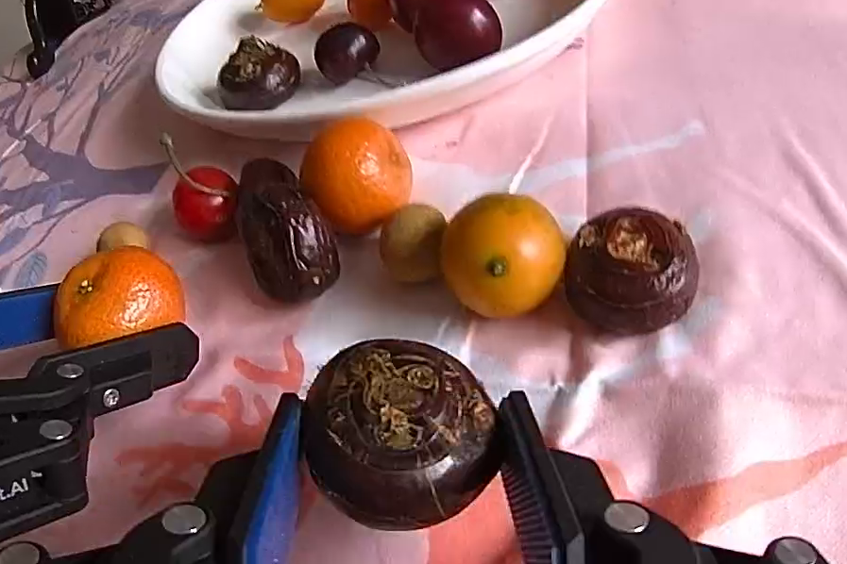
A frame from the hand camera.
### Which direction, right or left, would a camera pan that heads away from the red cherry tomato @ (203, 214)?
(A) left (B) right
B

### Would the red cherry tomato @ (203, 214) need a longer hook than the chestnut @ (397, 427) to pull it in to the camera?
(A) no (B) yes
B

### If the image were mirrored left to right before planning, on which side, right or left, would the red cherry tomato @ (203, 214) appear?
(A) left (B) right
B

### If the red cherry tomato @ (203, 214) gets picked up only if it is not closer to the camera than the chestnut @ (397, 427), does the red cherry tomato @ (203, 214) get picked up?
(A) yes (B) no
A

### With scissors working down from the picture's top, which of the chestnut @ (397, 427) or the red cherry tomato @ (203, 214) do they reach first?
(A) the red cherry tomato (B) the chestnut
A

